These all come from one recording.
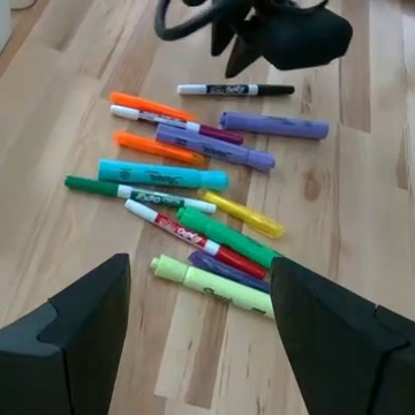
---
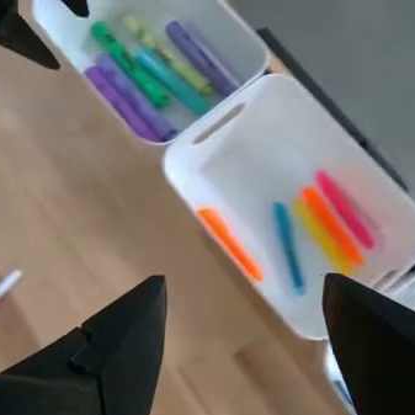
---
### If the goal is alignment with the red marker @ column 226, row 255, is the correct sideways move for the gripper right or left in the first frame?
right

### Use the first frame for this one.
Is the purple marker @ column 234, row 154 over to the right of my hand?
yes

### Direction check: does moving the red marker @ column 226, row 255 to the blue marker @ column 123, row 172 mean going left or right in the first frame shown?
left

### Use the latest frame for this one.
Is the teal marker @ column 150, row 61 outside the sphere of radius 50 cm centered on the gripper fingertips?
no

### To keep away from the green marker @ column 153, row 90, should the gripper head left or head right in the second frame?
right

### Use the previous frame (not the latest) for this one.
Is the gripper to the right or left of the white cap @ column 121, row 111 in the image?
right

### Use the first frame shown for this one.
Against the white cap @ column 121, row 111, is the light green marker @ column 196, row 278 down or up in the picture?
down

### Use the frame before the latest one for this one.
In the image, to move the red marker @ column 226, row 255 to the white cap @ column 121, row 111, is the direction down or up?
up

